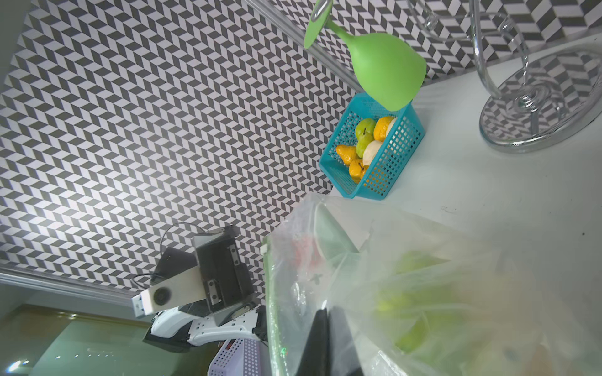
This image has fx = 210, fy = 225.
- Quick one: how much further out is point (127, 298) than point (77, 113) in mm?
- approximately 107 millimeters
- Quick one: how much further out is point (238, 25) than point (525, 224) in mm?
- approximately 334 millimeters
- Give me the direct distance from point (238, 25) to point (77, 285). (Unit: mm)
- approximately 860 millimeters
